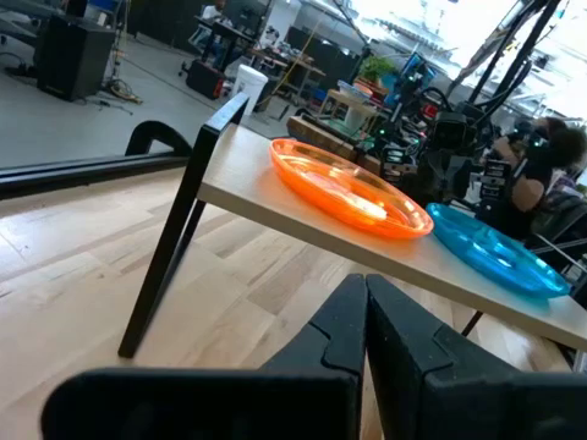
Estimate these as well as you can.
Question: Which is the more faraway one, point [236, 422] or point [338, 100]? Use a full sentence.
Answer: Of the pair point [236, 422] and point [338, 100], the one farther out is point [338, 100].

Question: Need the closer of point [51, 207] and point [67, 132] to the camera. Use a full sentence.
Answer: Of point [51, 207] and point [67, 132], the one in front from the camera's view is point [51, 207].

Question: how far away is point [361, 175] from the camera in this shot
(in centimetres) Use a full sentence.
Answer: The range from the camera to point [361, 175] is 40.7 centimeters.

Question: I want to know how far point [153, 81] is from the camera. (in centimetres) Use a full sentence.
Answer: The z-distance from the camera to point [153, 81] is 510.0 centimeters.

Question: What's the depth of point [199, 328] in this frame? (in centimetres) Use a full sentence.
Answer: The distance from the camera to point [199, 328] is 36.2 centimeters.

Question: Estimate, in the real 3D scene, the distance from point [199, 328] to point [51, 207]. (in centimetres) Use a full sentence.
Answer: The distance separating point [199, 328] and point [51, 207] is roughly 20.7 centimeters.

